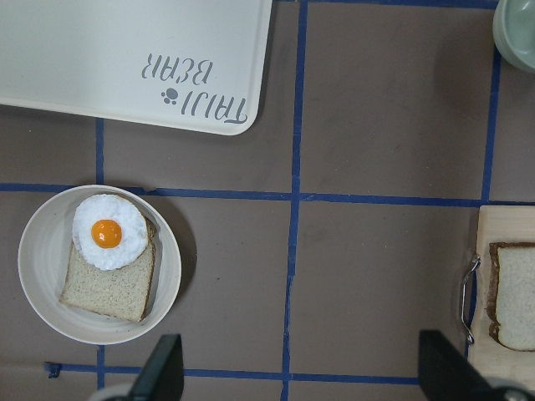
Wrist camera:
How far left or right should I steer the arm to line up with the egg seen at x=110, y=238? Answer: left: 0.201 meters
Still short of the egg seen at x=110, y=238 after the jaws advance 0.13 meters straight ahead? Answer: yes
Find the distance between the plate seen at x=47, y=237 and the camera. Answer: 0.484 meters
